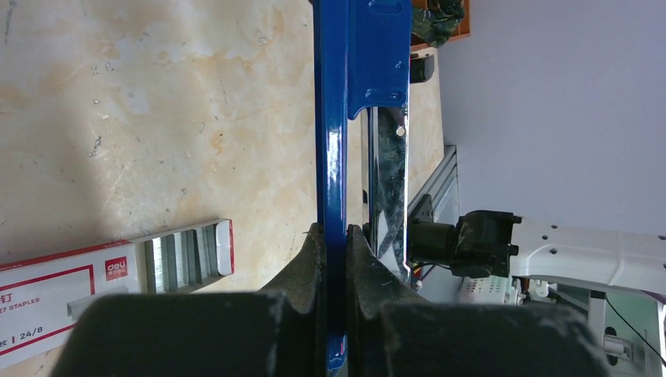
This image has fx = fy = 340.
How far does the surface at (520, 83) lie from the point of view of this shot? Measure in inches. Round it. The depth is 25 inches.
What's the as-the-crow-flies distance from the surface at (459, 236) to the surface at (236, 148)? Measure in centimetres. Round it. approx 34 centimetres
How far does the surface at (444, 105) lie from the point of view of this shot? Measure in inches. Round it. It's 29 inches away.
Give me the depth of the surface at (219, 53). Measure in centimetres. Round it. Around 22 centimetres.
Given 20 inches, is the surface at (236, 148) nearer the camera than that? yes
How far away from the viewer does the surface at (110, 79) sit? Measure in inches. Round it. Roughly 7 inches from the viewpoint.
